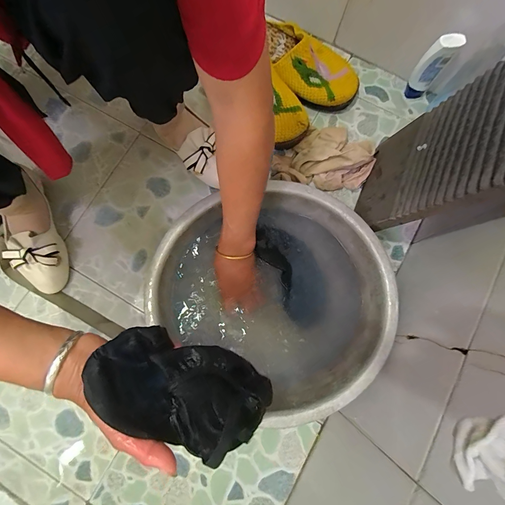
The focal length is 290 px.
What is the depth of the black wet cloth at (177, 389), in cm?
28.7
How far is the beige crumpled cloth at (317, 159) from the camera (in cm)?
54.5
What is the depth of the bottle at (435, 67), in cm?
54.5
